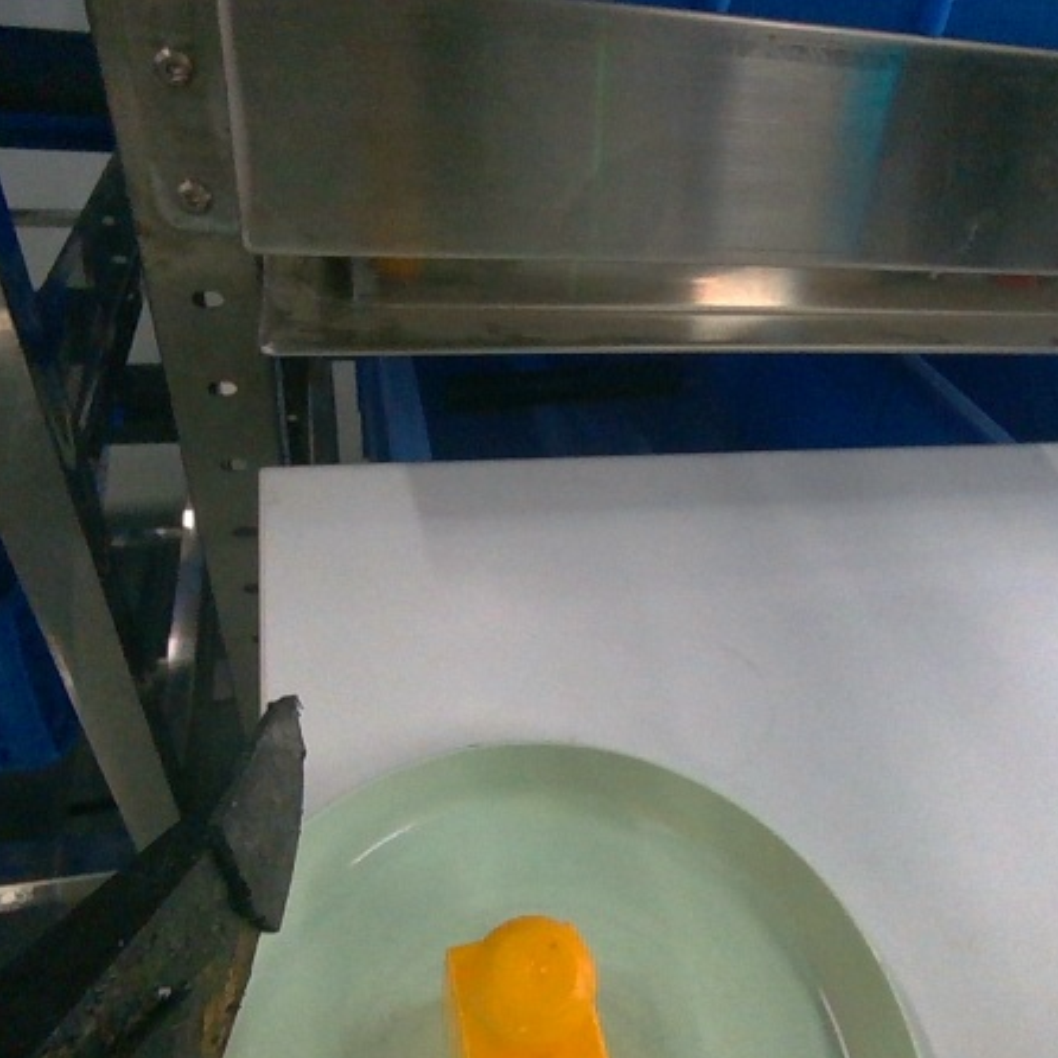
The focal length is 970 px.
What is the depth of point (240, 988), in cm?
9.0
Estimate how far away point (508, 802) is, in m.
0.28
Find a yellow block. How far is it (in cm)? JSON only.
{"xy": [527, 1042], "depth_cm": 19.3}
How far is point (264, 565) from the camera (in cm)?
33.9
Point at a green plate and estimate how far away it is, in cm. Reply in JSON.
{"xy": [750, 1011], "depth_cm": 25.7}
